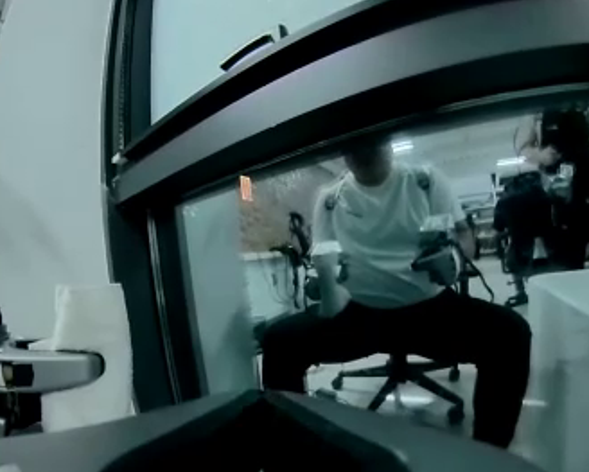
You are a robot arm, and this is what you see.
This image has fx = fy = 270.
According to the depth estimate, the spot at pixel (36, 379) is fifteen centimetres from the camera.
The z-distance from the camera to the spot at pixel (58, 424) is sixteen centimetres.
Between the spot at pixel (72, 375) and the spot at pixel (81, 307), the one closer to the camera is the spot at pixel (72, 375).
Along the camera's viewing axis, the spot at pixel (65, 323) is eighteen centimetres out.
